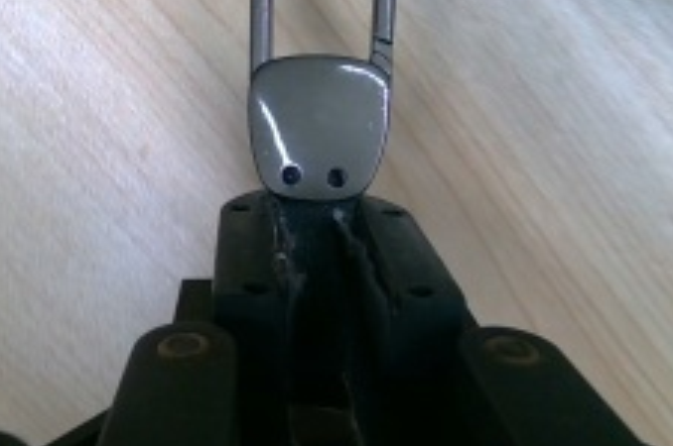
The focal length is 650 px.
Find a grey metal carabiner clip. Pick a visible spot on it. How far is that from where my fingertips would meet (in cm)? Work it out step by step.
Where the fingertips would meet: pixel (309, 263), depth: about 11.2 cm
Grey metal carabiner clip: pixel (317, 99), depth: about 9.2 cm
Forward = object depth - fingertip depth = 9.2 - 11.2 = -2.0 cm
Right of the fingertips: about 0.0 cm
Down from the fingertips: about -2.4 cm
Straight-line distance = sqrt(forward^2 + right^2 + down^2) = sqrt((-2.0)^2 + 0.0^2 + (-2.4)^2) = 3.1 cm
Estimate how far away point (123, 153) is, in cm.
12.6
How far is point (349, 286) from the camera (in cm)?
9.2
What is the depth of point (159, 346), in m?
0.074
